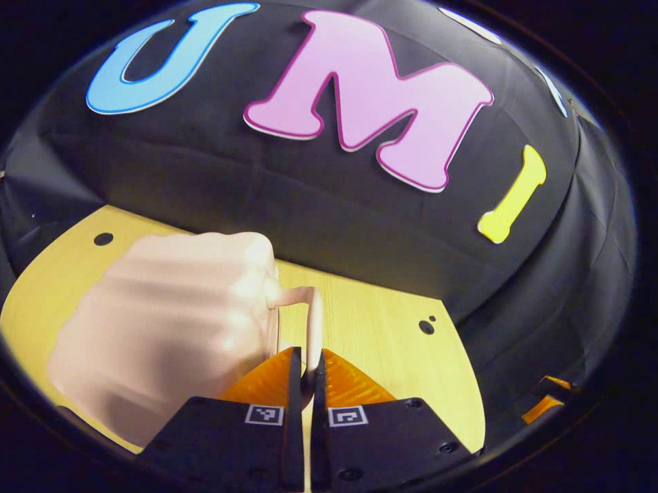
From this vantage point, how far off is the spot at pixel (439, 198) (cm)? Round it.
Close to 39 cm.

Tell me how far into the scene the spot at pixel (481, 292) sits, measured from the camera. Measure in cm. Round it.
Approximately 63 cm.

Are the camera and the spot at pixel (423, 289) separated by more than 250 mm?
Yes.

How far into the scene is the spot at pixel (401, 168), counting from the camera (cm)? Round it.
Around 34 cm.

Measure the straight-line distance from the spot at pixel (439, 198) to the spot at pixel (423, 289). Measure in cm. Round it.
That's roughly 35 cm.

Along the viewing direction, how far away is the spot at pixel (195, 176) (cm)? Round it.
Maybe 34 cm.

